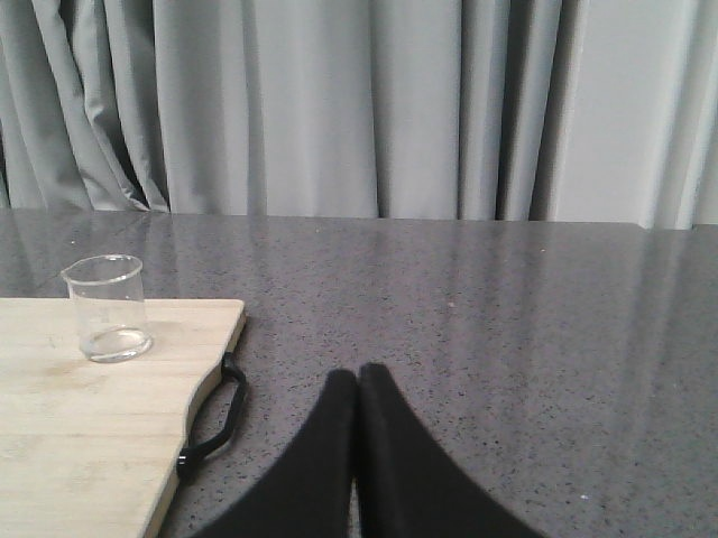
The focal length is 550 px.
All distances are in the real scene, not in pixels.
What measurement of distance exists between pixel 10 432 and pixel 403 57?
595 mm

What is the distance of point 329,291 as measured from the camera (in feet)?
1.743

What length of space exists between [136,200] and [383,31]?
0.407 metres

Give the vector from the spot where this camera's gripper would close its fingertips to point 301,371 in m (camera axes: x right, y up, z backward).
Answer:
(-0.046, -0.051, -0.283)

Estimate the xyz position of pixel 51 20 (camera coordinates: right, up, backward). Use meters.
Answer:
(-0.379, 0.288, -0.673)

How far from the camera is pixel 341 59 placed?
2.293ft

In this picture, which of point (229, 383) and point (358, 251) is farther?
point (358, 251)

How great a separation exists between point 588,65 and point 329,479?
726mm

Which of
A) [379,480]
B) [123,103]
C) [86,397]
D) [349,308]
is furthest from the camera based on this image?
[123,103]

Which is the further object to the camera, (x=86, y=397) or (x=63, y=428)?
(x=86, y=397)

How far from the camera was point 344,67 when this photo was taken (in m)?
0.703

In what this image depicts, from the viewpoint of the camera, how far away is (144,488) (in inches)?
10.54

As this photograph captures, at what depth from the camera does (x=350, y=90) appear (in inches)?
28.13

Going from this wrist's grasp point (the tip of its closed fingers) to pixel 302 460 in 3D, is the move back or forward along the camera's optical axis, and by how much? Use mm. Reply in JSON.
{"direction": "back", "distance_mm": 39}

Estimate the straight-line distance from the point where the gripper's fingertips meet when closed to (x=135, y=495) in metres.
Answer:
0.199

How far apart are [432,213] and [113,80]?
454 millimetres

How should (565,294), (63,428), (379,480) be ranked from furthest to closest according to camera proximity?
1. (565,294)
2. (63,428)
3. (379,480)

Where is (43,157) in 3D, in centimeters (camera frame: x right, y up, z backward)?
(-43.3, 13.5, -75.0)

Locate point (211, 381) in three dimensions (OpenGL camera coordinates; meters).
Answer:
(-0.101, -0.083, -0.368)

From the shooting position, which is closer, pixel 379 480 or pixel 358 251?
pixel 379 480

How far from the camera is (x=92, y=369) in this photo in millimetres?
367

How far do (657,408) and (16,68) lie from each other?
79.3 centimetres

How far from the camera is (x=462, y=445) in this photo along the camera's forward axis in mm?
327

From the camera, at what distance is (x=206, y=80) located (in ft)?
2.410

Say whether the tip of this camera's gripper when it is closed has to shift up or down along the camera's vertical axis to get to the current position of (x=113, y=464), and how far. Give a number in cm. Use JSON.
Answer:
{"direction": "down", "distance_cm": 7.4}

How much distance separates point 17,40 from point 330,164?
41.8cm

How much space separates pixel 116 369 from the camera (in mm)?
367
